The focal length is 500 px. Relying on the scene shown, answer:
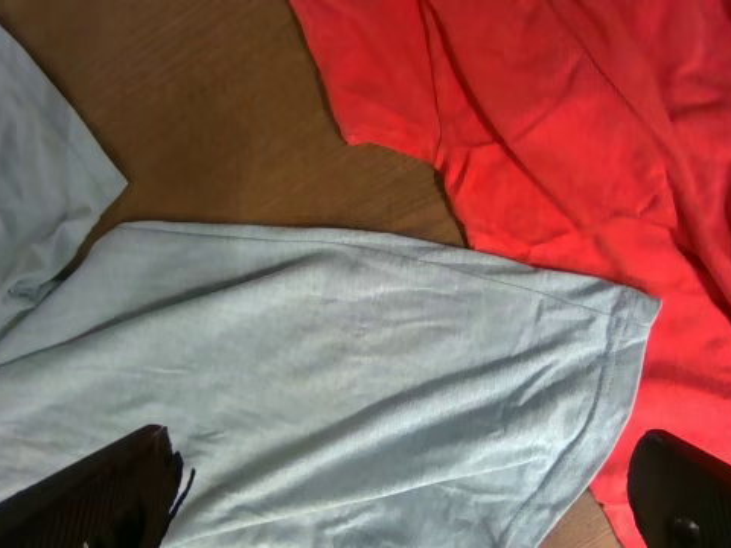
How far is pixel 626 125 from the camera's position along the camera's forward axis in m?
0.274

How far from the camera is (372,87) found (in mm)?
301

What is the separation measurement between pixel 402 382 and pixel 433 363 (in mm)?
23

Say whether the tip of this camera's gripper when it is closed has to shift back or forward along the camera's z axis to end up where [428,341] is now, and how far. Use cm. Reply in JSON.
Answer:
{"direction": "forward", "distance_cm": 21.2}

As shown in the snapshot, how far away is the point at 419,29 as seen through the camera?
11.82 inches

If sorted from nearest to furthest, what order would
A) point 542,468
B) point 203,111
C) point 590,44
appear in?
point 590,44, point 542,468, point 203,111

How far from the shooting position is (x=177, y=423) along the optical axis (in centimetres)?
33.2

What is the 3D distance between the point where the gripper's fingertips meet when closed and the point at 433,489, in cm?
23.7

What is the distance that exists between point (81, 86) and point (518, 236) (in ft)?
0.989

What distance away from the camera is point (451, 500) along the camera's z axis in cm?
30.5

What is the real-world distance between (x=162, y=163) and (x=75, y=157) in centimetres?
6.2

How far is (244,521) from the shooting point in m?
0.324

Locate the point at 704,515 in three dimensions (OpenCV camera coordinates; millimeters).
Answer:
(51, 36, 70)

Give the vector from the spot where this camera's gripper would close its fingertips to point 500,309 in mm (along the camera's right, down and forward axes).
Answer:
(76, -13, 205)

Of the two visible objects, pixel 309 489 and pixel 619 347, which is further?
pixel 309 489

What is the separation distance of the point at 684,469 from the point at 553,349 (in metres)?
0.229

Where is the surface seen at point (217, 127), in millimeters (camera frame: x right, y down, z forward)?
(-95, -95, 325)

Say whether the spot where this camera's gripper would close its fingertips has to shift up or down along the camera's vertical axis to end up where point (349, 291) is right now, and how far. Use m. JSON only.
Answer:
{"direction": "up", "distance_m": 0.024}

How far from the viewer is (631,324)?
285mm

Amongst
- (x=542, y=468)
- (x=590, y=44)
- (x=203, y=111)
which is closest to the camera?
(x=590, y=44)

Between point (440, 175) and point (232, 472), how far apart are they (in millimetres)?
233

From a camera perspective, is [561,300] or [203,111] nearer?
[561,300]

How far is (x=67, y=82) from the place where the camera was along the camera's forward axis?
33.9 centimetres

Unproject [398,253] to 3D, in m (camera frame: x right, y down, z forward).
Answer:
(0.021, -0.013, 0.309)

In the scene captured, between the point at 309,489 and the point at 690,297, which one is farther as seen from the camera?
the point at 309,489

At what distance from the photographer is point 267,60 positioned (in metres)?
0.319

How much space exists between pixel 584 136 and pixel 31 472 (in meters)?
0.419
